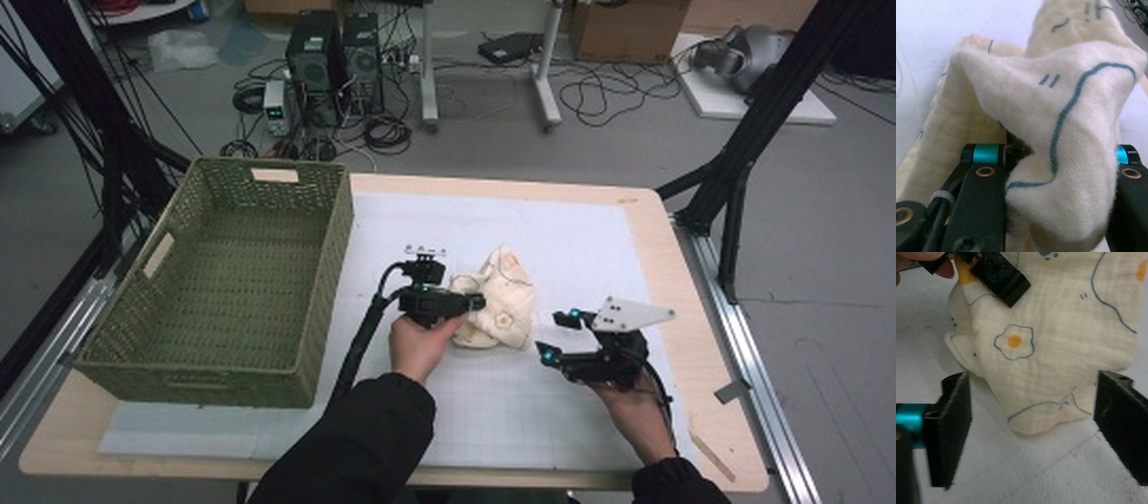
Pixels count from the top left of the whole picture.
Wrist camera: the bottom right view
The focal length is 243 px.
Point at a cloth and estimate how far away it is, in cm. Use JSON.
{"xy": [1057, 341], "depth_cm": 15.5}
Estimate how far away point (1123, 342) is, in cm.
15.7
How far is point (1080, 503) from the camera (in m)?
0.141
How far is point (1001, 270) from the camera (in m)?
0.159
